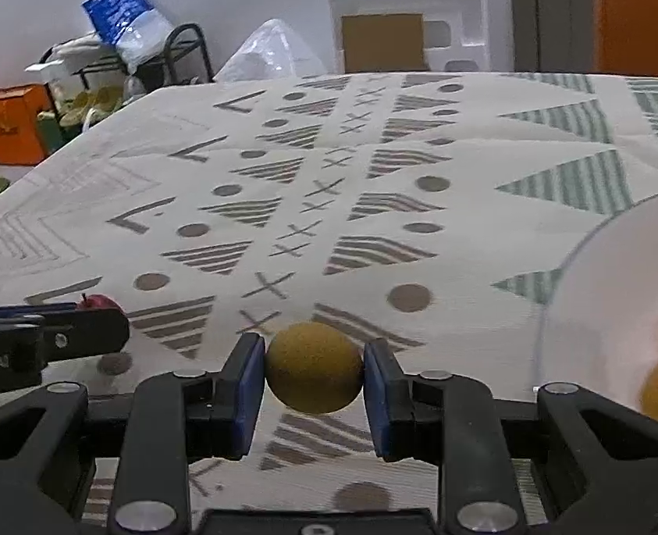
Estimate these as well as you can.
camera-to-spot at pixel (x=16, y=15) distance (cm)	197
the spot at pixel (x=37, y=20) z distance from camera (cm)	196
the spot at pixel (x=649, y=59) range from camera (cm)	51
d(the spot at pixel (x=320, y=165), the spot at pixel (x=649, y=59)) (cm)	40
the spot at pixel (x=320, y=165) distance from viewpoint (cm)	35
